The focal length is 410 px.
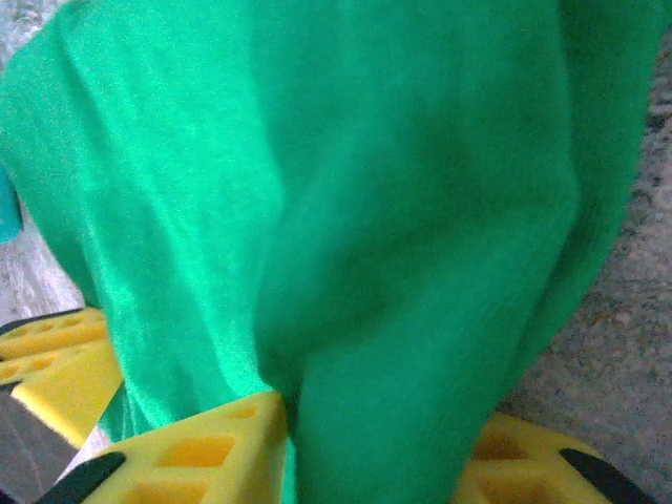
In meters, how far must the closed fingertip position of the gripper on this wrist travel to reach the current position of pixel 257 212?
0.051

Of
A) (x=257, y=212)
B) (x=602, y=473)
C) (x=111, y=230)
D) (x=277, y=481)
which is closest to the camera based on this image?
(x=602, y=473)

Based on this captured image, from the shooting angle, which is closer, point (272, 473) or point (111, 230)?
point (272, 473)

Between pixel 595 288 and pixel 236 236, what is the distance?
0.269 ft

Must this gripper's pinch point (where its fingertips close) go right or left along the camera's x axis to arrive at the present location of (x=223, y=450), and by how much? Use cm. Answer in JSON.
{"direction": "left", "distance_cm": 2.1}

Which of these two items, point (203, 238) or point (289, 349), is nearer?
point (289, 349)

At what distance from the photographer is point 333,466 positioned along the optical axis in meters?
0.063

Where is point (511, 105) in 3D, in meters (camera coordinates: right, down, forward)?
(0.026, -0.022, 0.062)

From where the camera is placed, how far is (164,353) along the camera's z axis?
13.5cm

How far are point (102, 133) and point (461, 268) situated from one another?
0.115 meters

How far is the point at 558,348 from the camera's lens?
0.236ft

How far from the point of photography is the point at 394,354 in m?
0.065

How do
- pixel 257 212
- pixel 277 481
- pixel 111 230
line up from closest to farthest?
pixel 277 481, pixel 257 212, pixel 111 230

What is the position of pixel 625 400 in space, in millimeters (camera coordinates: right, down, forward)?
(47, 24, 66)

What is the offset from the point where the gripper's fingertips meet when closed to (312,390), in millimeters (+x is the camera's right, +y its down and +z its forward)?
(-6, -11, -20)

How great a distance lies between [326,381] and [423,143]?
44mm

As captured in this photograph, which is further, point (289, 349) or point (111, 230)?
point (111, 230)

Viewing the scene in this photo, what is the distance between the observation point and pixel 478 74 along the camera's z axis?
6.2 centimetres

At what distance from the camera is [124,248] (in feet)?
0.438

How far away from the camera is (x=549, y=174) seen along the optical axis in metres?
0.061

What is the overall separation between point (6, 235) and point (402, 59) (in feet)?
1.481

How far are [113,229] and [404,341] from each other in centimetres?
11.0

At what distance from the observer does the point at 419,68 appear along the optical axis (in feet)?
0.219

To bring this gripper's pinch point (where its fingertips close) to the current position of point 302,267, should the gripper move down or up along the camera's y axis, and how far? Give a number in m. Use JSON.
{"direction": "up", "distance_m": 0.032}

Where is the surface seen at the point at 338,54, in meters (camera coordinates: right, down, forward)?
(0.000, -0.037, 0.076)

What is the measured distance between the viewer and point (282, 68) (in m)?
0.084
